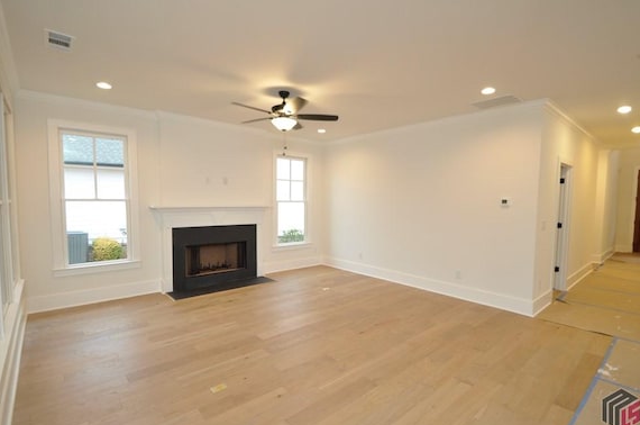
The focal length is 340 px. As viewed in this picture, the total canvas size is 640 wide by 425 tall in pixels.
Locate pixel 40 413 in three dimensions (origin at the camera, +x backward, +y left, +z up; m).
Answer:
(-2.35, 1.88, -1.35)

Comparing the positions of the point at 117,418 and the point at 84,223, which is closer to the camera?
the point at 117,418

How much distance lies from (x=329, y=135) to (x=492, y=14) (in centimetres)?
436

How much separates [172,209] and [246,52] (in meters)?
3.10

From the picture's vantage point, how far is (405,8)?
7.26 ft

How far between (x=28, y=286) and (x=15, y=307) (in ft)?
4.75

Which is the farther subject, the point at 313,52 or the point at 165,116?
the point at 165,116

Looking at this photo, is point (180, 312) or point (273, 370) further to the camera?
point (180, 312)

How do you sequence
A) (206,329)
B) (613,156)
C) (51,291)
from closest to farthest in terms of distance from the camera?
(206,329) → (51,291) → (613,156)

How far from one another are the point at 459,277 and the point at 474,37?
11.2ft

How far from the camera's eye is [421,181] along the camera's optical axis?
5431 mm

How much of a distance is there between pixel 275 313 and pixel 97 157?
3235mm

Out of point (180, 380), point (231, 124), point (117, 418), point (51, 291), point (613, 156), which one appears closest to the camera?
point (117, 418)

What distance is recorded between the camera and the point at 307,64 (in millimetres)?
3140

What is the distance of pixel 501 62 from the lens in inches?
117

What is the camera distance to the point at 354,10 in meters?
2.26

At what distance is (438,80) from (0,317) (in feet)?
13.7

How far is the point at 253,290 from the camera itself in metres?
5.31

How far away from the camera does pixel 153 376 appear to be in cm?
282

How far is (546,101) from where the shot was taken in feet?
13.0

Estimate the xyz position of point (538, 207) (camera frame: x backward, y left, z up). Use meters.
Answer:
(-4.13, -2.74, 0.06)

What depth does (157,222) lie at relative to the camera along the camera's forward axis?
5227 mm

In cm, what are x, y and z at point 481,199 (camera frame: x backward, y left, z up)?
(-468, -228, 18)
